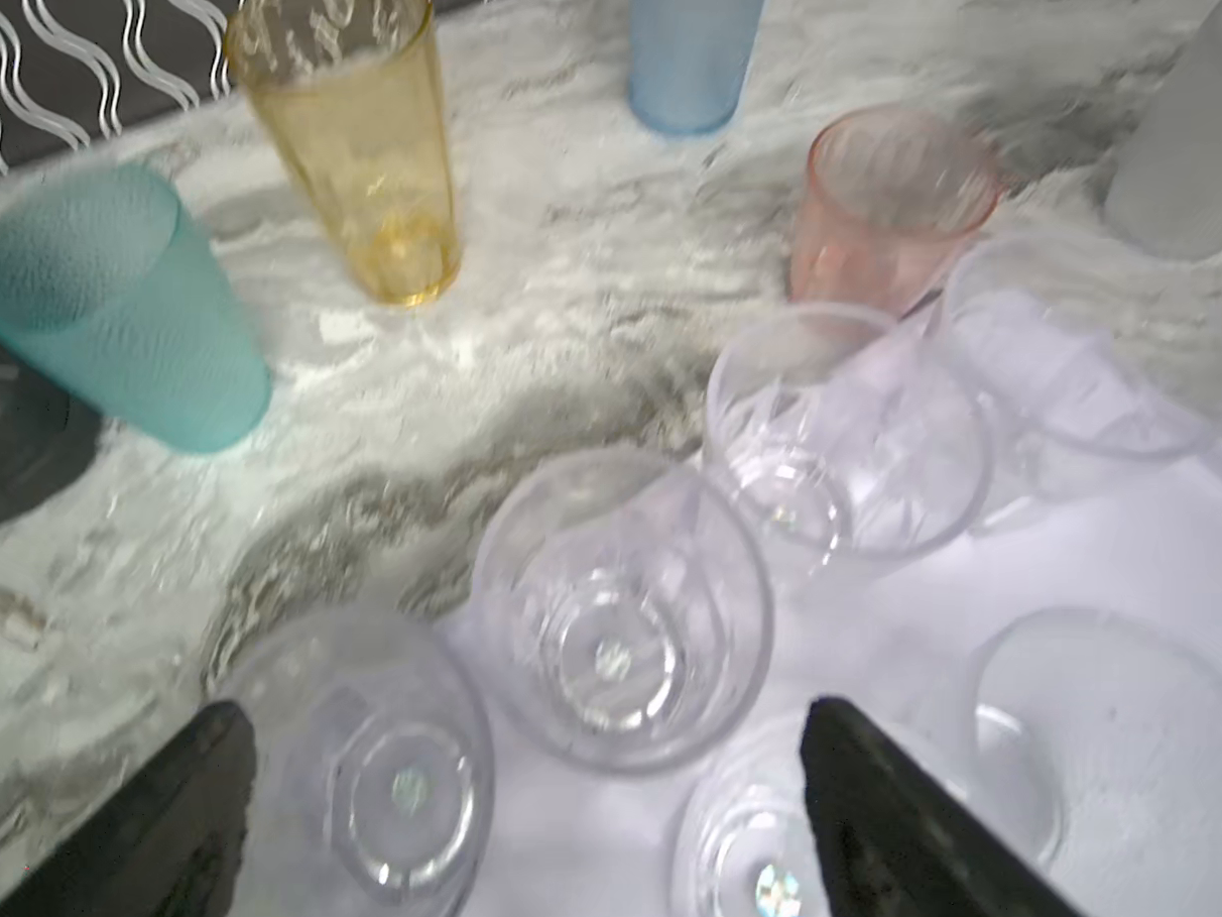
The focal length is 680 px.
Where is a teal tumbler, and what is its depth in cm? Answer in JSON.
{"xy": [51, 271], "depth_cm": 27.5}
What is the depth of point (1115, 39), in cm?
42.5
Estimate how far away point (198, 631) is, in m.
0.29
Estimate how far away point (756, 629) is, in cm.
18.4
